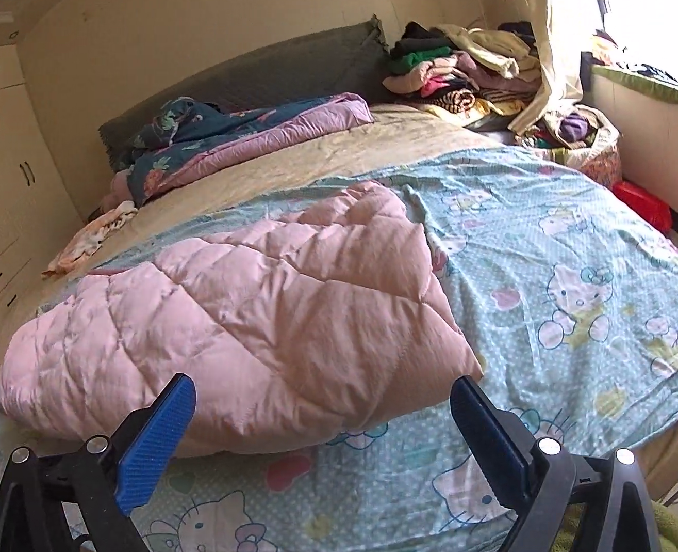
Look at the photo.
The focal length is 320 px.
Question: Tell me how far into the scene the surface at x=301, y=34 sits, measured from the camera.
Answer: 1773 millimetres.

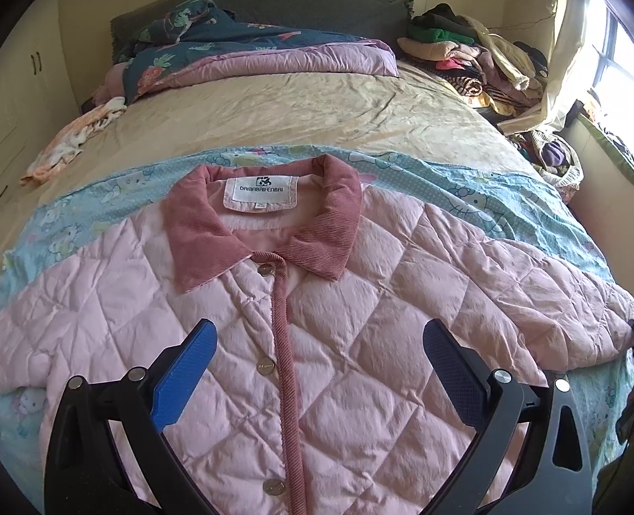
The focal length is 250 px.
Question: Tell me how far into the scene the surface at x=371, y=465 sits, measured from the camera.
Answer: 136 millimetres.

